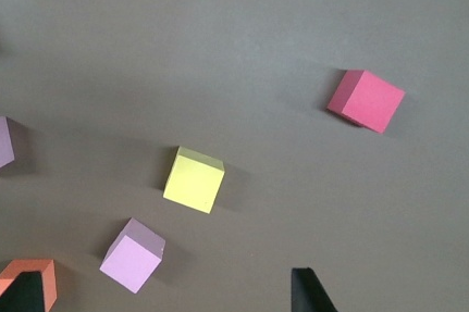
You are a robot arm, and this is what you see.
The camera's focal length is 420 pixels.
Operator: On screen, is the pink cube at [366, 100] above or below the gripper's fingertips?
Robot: above
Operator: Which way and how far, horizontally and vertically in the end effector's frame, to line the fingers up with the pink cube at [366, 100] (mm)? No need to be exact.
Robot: right: 222; up: 44
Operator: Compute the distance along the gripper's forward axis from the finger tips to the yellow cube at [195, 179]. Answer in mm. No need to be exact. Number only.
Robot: 363
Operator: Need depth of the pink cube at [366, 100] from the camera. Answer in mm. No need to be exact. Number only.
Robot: 513
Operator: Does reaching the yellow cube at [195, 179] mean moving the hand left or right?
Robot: right
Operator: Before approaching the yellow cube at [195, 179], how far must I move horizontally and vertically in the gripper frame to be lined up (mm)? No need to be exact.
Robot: right: 13; down: 56
